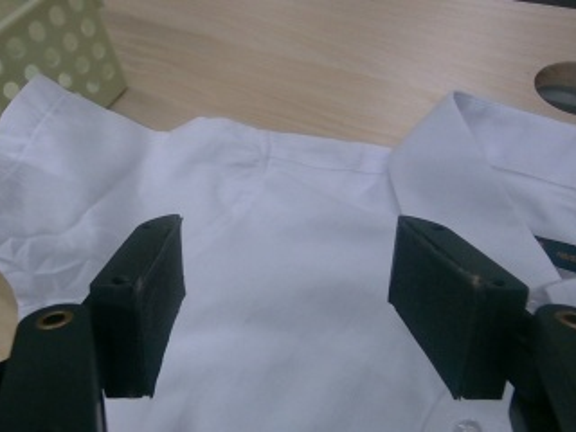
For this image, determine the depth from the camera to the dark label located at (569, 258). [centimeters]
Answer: around 17.0cm
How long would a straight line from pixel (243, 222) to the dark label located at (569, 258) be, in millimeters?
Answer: around 143mm
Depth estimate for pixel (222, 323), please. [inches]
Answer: around 6.9in
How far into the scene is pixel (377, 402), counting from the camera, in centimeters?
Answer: around 15.7cm
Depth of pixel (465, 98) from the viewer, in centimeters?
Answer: around 20.4cm
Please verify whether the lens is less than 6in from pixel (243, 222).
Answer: no
